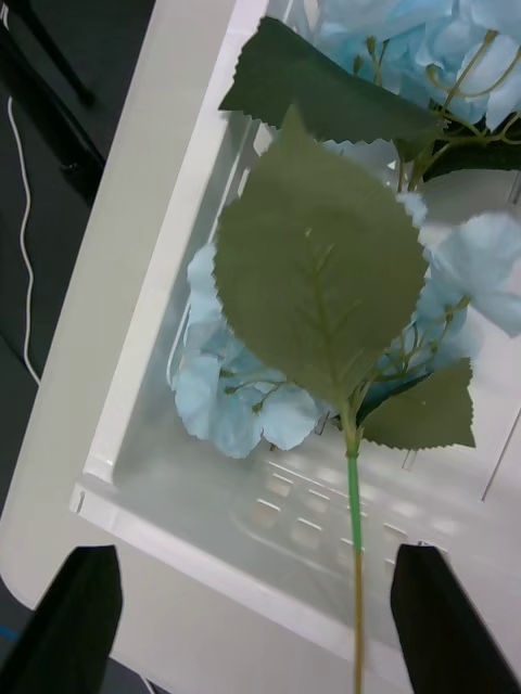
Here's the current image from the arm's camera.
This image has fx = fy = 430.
From the lens, pixel (126,497) is about 21 cm away.
Between pixel (59,394) and pixel (369,114), the nearer to the camera turns out to be pixel (369,114).
Measured from the camera, pixel (193,515) is 21 cm away.
Pixel (58,226) and pixel (369,114) sit about 152 cm from each other.
The camera's distance to pixel (58,226) is greater than its distance to pixel (406,262) by 131 cm.
